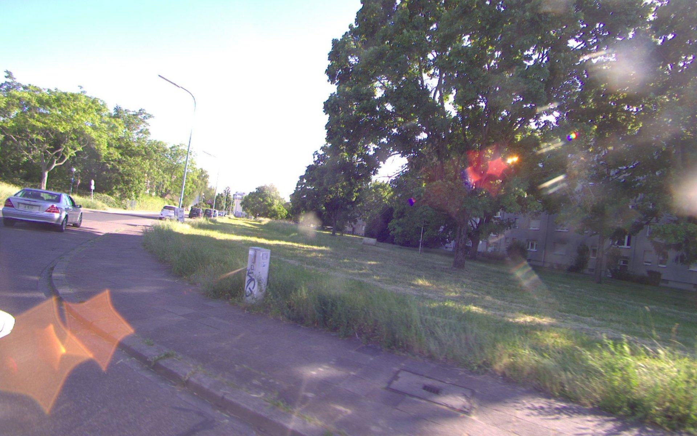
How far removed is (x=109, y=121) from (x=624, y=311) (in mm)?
50502

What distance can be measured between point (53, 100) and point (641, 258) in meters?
60.5

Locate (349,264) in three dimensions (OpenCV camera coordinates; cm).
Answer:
(-1, 127, 1280)

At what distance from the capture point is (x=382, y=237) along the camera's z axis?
53.3 metres

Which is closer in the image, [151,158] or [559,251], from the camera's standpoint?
[559,251]

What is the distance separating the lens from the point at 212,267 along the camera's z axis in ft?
24.8

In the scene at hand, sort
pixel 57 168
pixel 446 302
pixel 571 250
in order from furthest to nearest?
pixel 57 168
pixel 571 250
pixel 446 302

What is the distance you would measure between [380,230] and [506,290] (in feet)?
138

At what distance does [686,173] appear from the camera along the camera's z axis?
15.9 metres

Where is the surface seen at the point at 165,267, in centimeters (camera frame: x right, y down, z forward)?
(-440, 91, 854)

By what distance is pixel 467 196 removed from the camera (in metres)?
14.5

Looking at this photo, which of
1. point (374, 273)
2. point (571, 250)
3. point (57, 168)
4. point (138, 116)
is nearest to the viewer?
point (374, 273)

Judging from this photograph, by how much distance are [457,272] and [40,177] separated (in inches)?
1986

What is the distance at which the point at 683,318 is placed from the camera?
451 inches

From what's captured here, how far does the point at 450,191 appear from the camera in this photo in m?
13.6

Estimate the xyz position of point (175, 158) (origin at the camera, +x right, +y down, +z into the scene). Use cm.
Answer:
(-3521, -1343, 7216)

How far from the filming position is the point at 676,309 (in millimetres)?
14546

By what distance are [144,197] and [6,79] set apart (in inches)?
817

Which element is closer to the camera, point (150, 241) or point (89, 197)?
point (150, 241)

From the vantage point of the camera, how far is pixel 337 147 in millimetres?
15266

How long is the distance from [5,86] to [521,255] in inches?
2449

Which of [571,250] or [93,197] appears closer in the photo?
[571,250]

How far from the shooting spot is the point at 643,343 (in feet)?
19.8
